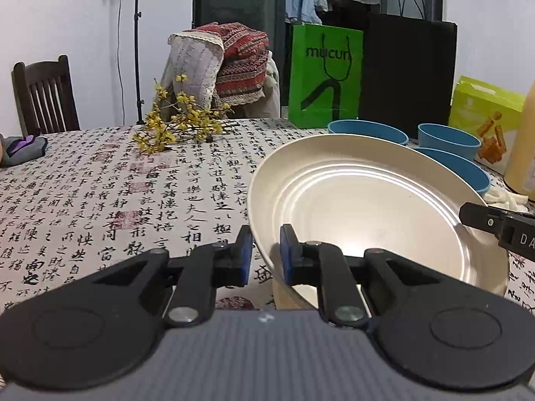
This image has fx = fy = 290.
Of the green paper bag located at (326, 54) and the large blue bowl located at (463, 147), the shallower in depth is the large blue bowl.
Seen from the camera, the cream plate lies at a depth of 22.5 centimeters.
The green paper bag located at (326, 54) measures 19.4 centimeters across.
